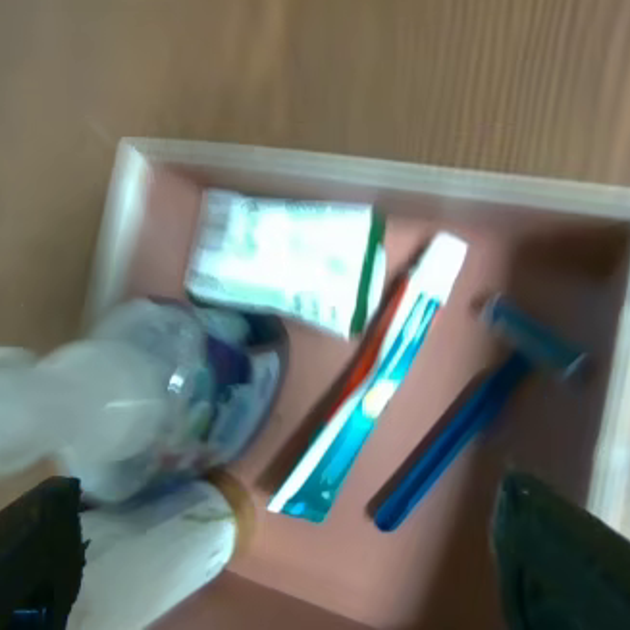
To centre the blue razor at x=472, y=426 by trimming the frame, which side should I trim, right or left?
Answer: Left
Taking image rows numbered from the bottom, is the row of the blue razor at x=472, y=426 minus the row of the green-and-white packet at x=286, y=259 negative or positive?
Answer: Negative
If you faced the camera, which of your ears, right or left, would be nearer to the blue razor at x=472, y=426?
Answer: Left
